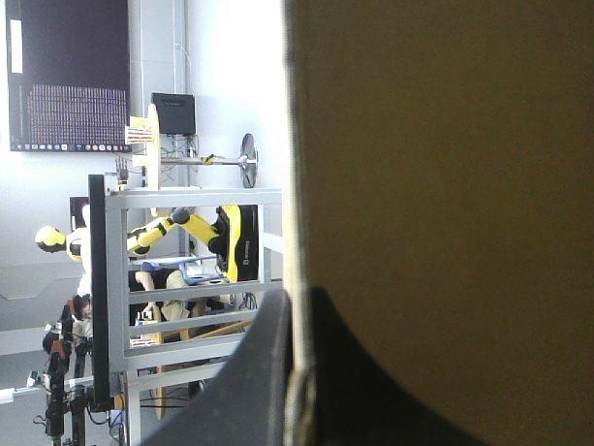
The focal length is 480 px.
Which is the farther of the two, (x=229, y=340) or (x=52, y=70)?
(x=52, y=70)

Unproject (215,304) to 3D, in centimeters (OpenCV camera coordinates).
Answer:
(-87.6, 88.0, 520.8)

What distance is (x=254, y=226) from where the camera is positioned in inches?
149.11

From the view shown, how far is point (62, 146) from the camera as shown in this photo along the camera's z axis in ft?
19.165

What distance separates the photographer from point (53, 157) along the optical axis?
582.1 centimetres

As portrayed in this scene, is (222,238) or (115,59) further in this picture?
(115,59)

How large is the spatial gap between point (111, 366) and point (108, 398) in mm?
118

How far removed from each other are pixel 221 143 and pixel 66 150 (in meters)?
2.267

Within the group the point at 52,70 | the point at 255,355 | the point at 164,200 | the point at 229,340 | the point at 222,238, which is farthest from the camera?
the point at 52,70

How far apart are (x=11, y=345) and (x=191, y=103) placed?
3.555 meters

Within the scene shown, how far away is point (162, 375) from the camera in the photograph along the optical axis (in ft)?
7.616

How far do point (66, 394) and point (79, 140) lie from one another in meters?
4.581

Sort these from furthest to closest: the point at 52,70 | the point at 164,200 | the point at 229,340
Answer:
the point at 52,70
the point at 229,340
the point at 164,200

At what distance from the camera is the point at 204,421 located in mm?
68

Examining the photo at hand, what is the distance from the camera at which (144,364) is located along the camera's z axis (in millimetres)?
2058

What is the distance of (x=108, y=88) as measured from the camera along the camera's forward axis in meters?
5.900

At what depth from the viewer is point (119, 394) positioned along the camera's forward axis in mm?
2070

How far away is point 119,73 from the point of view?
232.17 inches

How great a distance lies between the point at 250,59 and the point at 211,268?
231.2 centimetres

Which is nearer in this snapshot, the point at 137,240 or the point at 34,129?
the point at 137,240

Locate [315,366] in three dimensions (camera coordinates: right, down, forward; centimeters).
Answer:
(0.3, 2.5, 8.4)

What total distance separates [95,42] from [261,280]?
402.1 centimetres

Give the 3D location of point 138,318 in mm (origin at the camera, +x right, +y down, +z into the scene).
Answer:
(-1514, 908, 4628)
